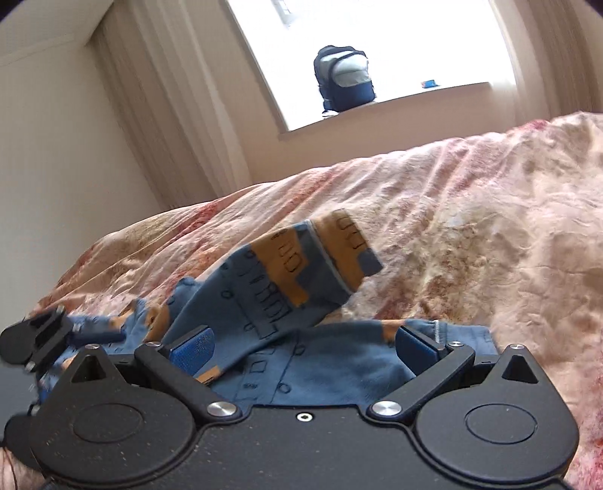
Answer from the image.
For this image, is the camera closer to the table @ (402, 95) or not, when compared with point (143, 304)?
Not in view

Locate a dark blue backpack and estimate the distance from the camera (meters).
(345, 81), 1.43 m

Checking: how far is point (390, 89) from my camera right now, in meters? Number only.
1.63

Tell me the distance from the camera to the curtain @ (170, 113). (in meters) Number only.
1.82

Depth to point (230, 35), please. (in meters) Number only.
1.38

